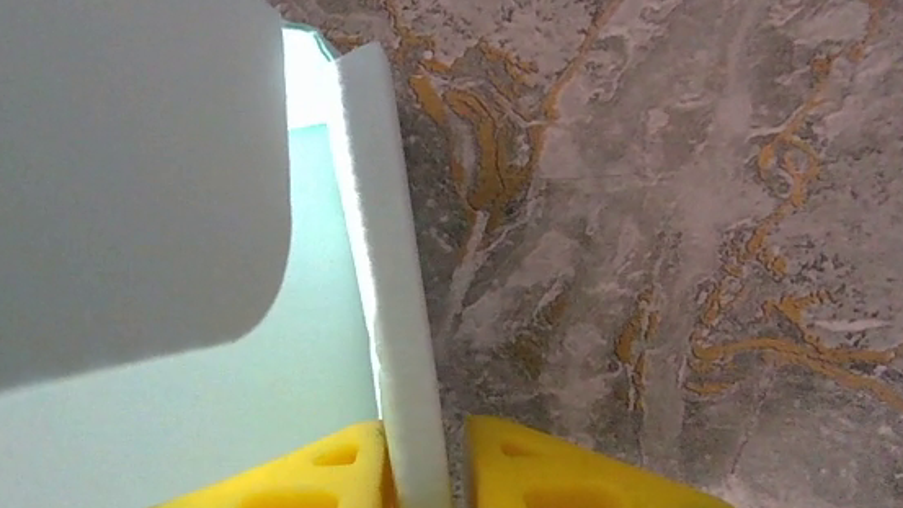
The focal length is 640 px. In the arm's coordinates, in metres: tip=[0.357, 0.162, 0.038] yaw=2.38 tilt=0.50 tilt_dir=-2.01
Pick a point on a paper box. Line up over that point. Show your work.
Paper box: pixel (389, 288)
Spot straight below the gripper: (430, 448)
Offset right in the picture ≈ -0.002 m
Offset up in the picture ≈ 0.024 m
Picture right, in the arm's axes = (cos(yaw), sin(yaw)) = (cos(2.38), sin(2.38)) = (-0.724, 0.690)
Picture up, in the arm's axes = (-sin(yaw), cos(yaw)) = (-0.690, -0.724)
Move = offset right × picture right + offset up × picture up = -0.002 × (-0.724, 0.690) + 0.024 × (-0.690, -0.724) = (-0.015, -0.019) m
Goal = tip + move = (0.357, 0.162) + (-0.015, -0.019) = (0.342, 0.143) m
Length of the move = √((-0.015)² + (-0.019)²) = 0.024 m
Lined up to begin with (within 0.02 m)? 0.024 ≥ 0.02, so no
